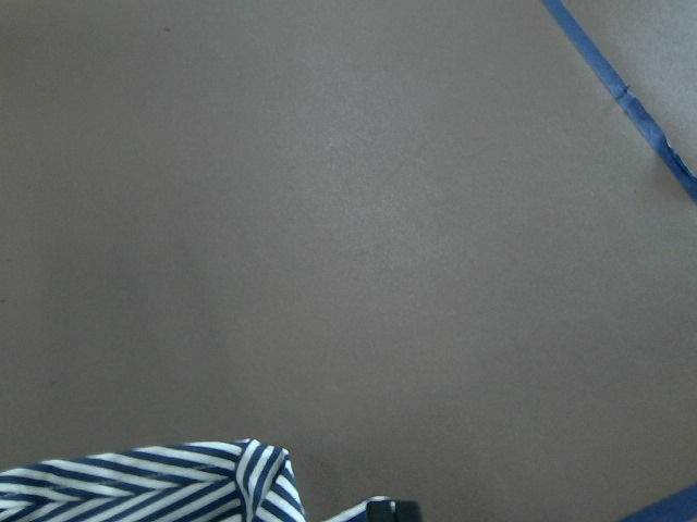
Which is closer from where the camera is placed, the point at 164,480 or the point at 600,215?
the point at 164,480

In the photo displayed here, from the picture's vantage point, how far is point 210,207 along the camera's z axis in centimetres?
25.2

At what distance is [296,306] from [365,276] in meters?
0.034

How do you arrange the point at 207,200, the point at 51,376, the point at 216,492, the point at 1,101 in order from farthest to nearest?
the point at 1,101
the point at 207,200
the point at 51,376
the point at 216,492

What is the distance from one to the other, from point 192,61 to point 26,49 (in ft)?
0.348

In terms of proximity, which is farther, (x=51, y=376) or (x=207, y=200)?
(x=207, y=200)

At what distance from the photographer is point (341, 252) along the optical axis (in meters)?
0.239

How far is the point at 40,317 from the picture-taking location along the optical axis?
234mm

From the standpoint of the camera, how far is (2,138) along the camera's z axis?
27.8 centimetres

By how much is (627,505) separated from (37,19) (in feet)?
1.335

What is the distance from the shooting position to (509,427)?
0.667 ft

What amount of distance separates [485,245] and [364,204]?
0.061 m

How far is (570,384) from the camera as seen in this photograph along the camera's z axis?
0.209m

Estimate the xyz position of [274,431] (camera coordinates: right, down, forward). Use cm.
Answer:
(-3.1, 7.1, 20.8)

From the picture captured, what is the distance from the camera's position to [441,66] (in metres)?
0.280

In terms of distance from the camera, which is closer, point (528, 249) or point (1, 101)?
point (528, 249)

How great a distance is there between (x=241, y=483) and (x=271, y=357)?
0.053m

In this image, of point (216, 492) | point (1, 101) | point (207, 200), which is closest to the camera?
point (216, 492)

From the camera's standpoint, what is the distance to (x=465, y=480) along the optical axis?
0.645 feet

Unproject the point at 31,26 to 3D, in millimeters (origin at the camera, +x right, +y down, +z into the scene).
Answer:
(-198, -145, 311)

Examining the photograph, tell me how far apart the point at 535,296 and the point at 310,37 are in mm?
193

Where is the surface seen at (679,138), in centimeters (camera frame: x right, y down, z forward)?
(16.6, -6.1, 25.2)

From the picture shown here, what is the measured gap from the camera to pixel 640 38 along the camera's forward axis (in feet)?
0.917
